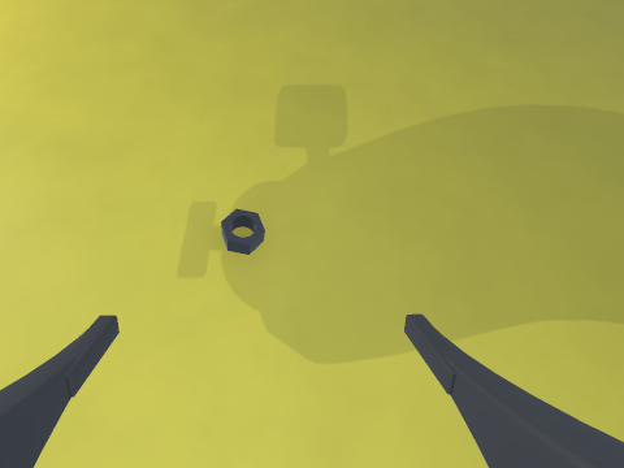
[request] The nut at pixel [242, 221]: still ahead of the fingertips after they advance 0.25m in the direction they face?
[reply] Nope
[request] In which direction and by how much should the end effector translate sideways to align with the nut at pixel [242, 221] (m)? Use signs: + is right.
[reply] -0.014
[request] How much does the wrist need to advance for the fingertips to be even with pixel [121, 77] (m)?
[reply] 0.246
